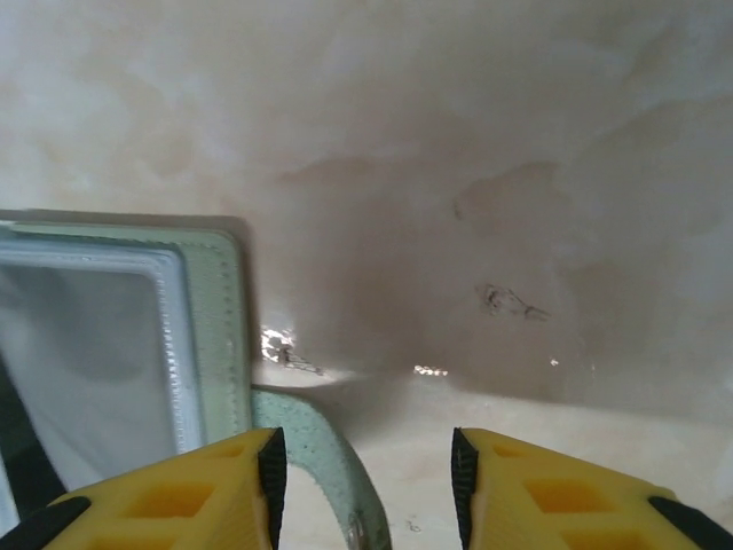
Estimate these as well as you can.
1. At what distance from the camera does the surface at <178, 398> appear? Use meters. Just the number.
0.111
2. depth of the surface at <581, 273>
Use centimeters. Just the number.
9.5
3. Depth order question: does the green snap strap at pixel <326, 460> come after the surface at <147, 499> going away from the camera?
Yes
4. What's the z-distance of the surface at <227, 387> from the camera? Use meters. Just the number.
0.109
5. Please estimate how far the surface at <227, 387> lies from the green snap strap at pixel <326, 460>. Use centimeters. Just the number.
3.1
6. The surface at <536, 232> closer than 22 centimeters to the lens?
Yes
